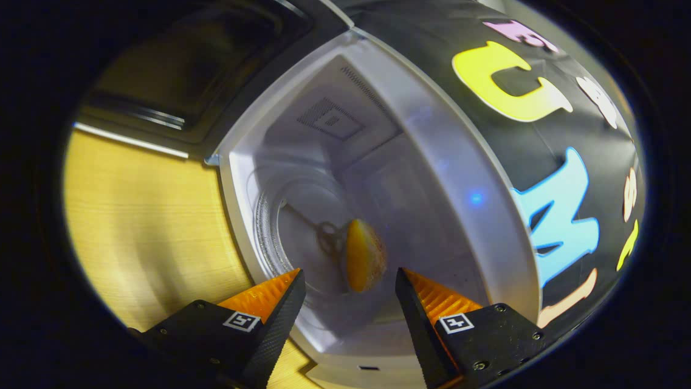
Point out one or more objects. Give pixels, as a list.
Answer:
- glass turntable [285,225]

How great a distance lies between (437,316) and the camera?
0.073 meters

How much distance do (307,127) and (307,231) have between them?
15.0cm

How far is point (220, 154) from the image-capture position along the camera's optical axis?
201 mm

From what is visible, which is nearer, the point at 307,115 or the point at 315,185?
the point at 307,115

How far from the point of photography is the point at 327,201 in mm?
296

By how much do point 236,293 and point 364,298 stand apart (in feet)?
0.552

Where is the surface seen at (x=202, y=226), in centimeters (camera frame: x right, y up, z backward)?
(-16.4, -4.1, -17.4)

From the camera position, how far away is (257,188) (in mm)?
211

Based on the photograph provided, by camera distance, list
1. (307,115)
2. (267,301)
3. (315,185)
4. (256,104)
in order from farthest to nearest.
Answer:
(315,185)
(307,115)
(256,104)
(267,301)

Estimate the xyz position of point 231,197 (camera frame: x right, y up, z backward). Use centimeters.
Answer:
(-12.7, -0.4, -19.0)

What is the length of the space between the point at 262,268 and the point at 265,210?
7.4 cm

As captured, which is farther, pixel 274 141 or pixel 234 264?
pixel 274 141

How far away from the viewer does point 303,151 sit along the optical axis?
283mm

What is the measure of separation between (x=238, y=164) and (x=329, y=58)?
0.538 ft

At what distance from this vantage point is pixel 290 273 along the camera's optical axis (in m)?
0.142

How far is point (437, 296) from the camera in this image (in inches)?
3.74

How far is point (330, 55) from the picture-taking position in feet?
0.396
